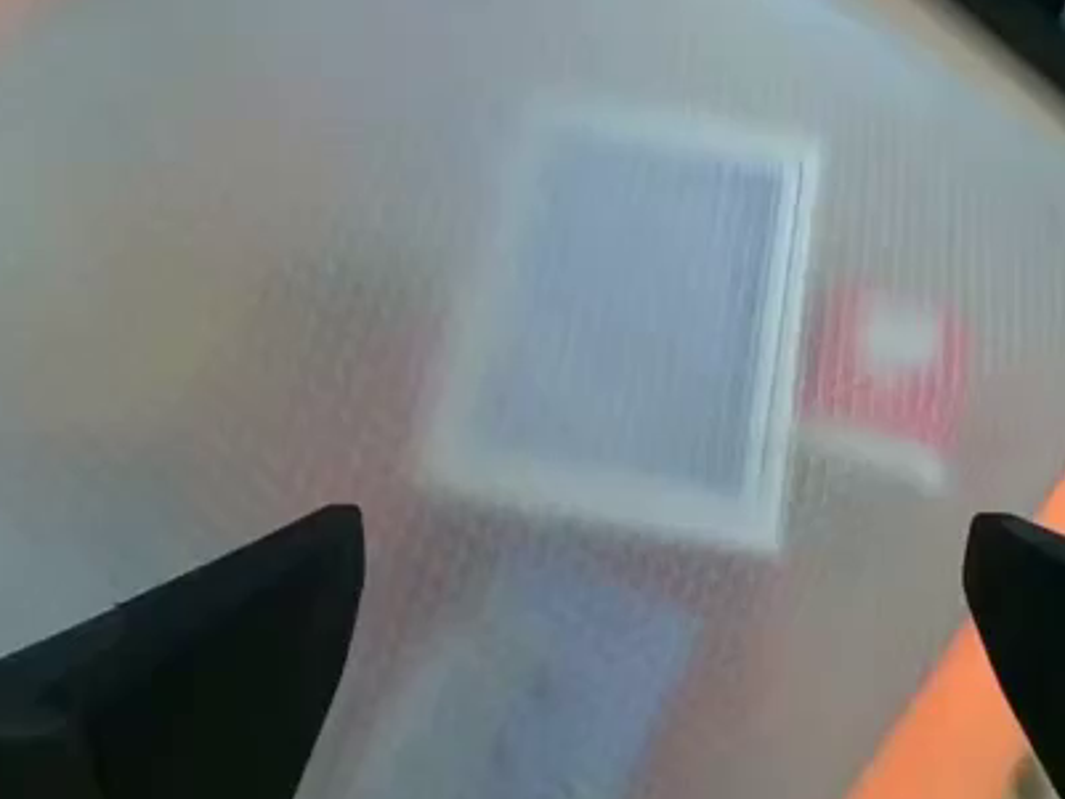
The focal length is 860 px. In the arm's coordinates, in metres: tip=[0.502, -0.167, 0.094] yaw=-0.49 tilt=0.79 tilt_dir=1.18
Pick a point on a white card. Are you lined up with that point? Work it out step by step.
White card: pixel (641, 319)
Going straight down, the gripper lands at: (674, 659)
Gap right in the image ≈ -0.005 m
Gap up in the image ≈ 0.087 m
Image right, in the arm's axes = (cos(yaw), sin(yaw)) = (cos(-0.49), sin(-0.49)) = (0.882, -0.471)
Image up, in the arm's axes = (-sin(yaw), cos(yaw)) = (0.471, 0.882)
Move = gap right × image right + gap up × image up = -0.005 × (0.882, -0.471) + 0.087 × (0.471, 0.882) = (0.037, 0.079) m
New position = tip + move = (0.502, -0.167) + (0.037, 0.079) = (0.539, -0.088) m
Distance to move = √(0.037² + 0.079²) = 0.087 m
Lined up (within 0.02 m)? 0.087 ≥ 0.02, so no
